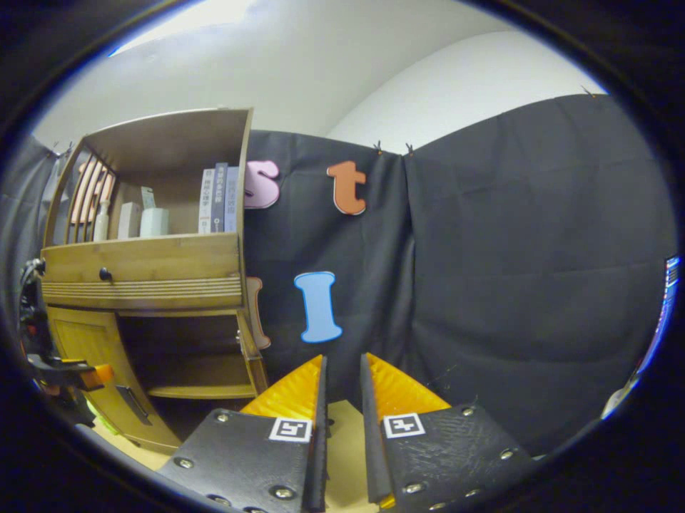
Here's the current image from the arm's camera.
(1) So how far away from us is the point at (285, 231) in this picture?
Solution: About 83 centimeters.
(2) Determine whether the point at (325, 261) is positioned at a distance of less than 40 centimeters from the camera. Reply YES or NO.
Solution: NO
(3) Estimate the camera's range to the point at (457, 400).
Solution: Roughly 62 centimeters from the viewpoint.
(4) Tell me the distance from the viewpoint to the point at (325, 154).
Solution: The camera is 101 centimeters from the point at (325, 154).
(5) Compute the depth of the point at (300, 415) in camera coordinates.
Solution: Depth: 7 centimeters.
